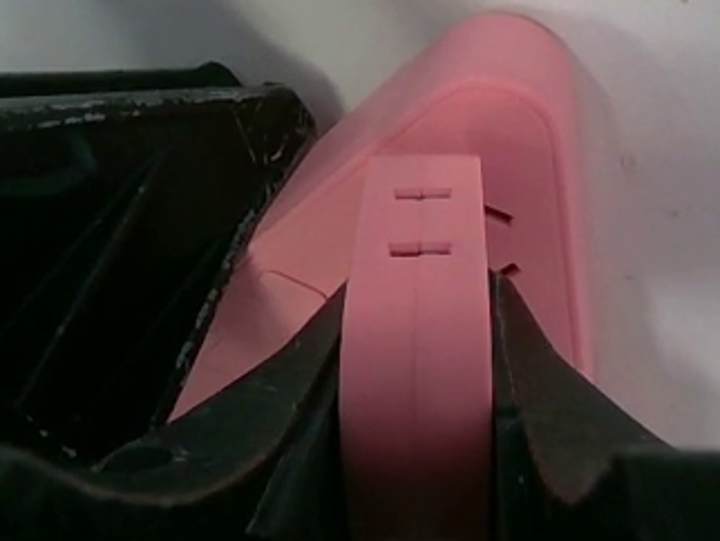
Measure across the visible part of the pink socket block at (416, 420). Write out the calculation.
Real span ≈ 1.5 cm
Edges: (340, 420), (490, 420)
Span in the image = 490 - 340 = 150 px
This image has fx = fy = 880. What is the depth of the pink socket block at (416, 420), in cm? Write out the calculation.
Depth = focal length · real span / span in the image = 880 · 1.5 / 150 = 8.8 cm
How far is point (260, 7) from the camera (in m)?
0.18
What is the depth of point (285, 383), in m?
0.10
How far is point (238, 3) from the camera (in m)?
0.19
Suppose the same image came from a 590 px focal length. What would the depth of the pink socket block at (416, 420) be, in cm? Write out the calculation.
Depth = focal length · real span / span in the image = 590 · 1.5 / 150 = 5.9 cm
